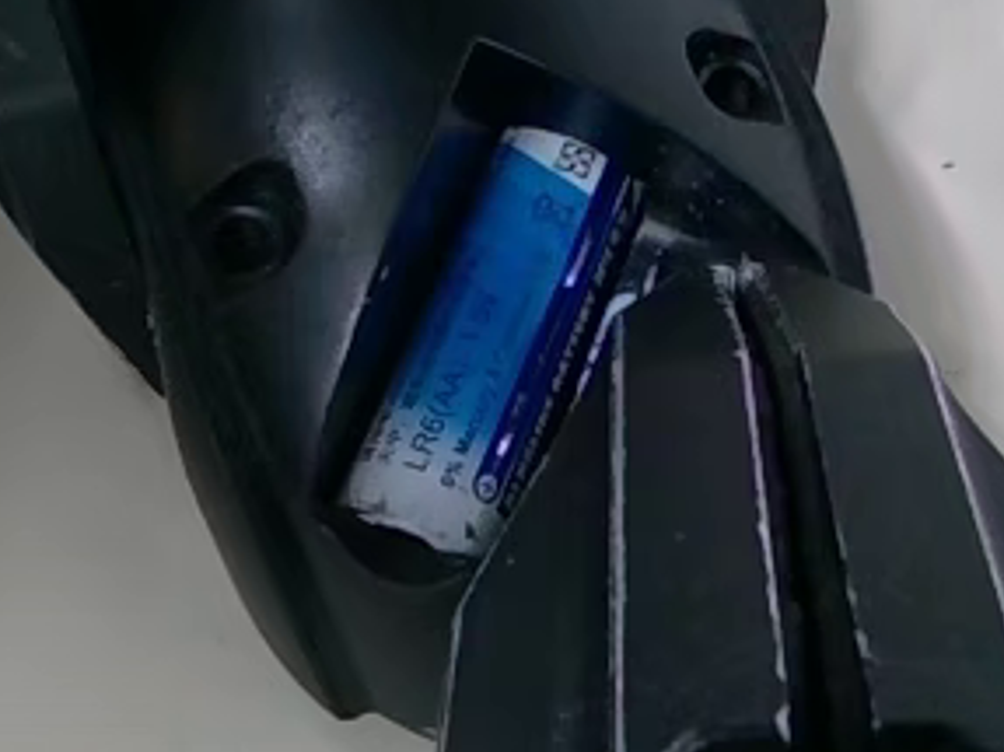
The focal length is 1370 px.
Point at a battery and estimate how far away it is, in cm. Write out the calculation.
Location: (488, 376)
Endpoints: (416, 534), (591, 149)
Apparent size = √((591 - 416)² + (534 - 149)²) = 423 px
Physical size ≈ 3.3 cm
Depth = focal length × physical size / apparent size = 1370 × 3.3 / 423 = 10.7 cm
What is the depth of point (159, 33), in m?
0.12
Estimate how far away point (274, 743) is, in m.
0.11
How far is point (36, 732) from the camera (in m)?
0.11
